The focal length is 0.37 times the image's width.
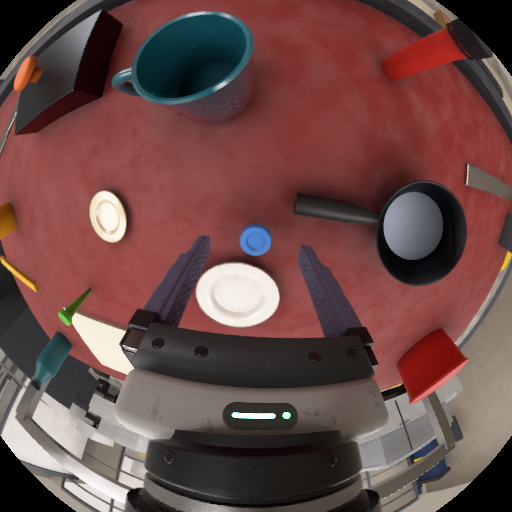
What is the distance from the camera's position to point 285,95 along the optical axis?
12.7cm

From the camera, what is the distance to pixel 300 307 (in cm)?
24.0

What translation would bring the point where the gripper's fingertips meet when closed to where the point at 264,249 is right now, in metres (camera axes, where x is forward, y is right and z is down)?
(-0.010, 0.008, 0.001)

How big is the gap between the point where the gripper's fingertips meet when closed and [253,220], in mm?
33

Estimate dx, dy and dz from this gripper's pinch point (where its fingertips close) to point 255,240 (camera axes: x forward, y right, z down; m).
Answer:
(-0.012, 0.001, -0.006)

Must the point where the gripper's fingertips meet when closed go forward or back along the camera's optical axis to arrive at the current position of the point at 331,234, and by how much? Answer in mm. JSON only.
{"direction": "forward", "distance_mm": 23}

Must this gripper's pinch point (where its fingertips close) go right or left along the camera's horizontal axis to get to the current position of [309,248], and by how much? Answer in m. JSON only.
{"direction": "right", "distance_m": 0.047}

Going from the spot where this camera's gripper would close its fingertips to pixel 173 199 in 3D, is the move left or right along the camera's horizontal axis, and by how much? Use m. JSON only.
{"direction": "left", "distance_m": 0.083}

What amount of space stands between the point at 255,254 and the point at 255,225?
25 millimetres

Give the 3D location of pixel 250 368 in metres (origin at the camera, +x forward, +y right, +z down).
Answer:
(0.049, -0.002, 0.034)

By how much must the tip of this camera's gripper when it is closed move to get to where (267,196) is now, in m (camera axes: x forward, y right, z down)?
(0.006, 0.012, -0.050)

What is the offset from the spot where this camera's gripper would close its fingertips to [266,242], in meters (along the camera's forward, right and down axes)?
(-0.013, 0.010, -0.004)

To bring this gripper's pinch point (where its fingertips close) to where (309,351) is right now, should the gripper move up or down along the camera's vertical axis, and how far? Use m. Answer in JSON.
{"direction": "down", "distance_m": 0.039}

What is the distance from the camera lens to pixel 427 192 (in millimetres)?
134

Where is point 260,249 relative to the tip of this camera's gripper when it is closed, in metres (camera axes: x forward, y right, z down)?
(-0.010, 0.005, 0.001)

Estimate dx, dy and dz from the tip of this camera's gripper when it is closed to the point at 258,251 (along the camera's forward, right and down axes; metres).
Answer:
(-0.010, 0.003, 0.003)

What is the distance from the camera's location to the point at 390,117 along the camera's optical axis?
126 millimetres

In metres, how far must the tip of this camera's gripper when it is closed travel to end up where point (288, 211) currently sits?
0.051

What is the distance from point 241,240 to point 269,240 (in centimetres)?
2.3
